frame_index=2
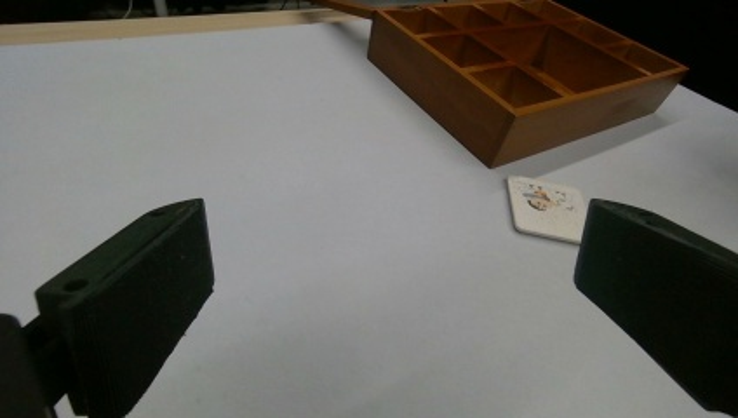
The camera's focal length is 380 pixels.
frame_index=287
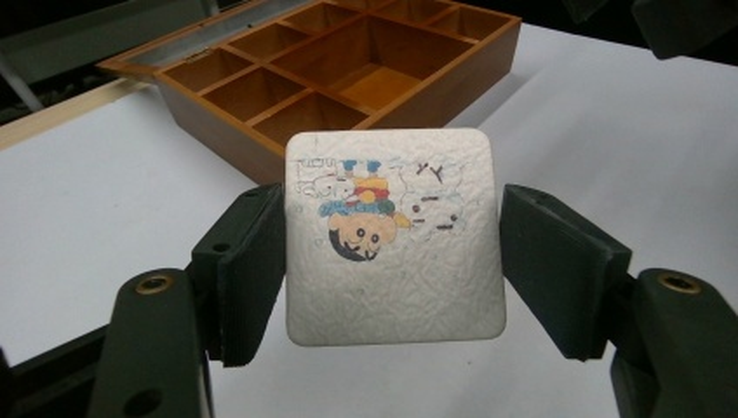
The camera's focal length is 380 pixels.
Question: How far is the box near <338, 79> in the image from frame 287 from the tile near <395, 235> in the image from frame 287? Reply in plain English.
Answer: About 12 inches apart.

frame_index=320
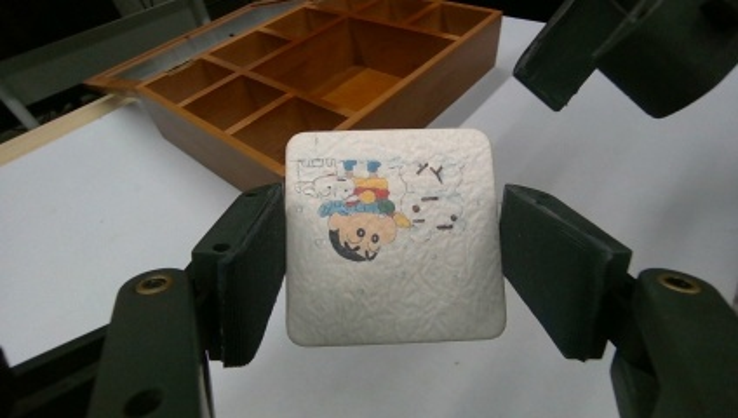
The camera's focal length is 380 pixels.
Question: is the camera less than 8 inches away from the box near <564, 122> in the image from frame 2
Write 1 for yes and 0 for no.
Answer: 0

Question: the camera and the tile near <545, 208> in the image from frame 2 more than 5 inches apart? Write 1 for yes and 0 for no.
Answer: 1

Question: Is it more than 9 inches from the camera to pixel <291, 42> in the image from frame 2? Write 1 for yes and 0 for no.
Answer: 1

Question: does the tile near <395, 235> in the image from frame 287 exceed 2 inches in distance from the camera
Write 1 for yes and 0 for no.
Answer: 1

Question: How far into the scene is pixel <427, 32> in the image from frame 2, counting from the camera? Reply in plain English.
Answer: Somewhere near 16 inches.

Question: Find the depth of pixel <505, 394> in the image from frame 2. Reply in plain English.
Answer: Depth: 7 inches.

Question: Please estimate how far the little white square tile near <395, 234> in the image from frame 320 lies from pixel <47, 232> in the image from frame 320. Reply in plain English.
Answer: Looks like 12 inches.

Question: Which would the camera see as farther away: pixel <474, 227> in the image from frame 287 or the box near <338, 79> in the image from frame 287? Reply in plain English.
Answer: The box near <338, 79> in the image from frame 287 is deeper.

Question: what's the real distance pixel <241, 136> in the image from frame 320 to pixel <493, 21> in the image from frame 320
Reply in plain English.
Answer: It's about 9 inches.

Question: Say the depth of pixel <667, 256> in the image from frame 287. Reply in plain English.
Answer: 9 inches from the camera.

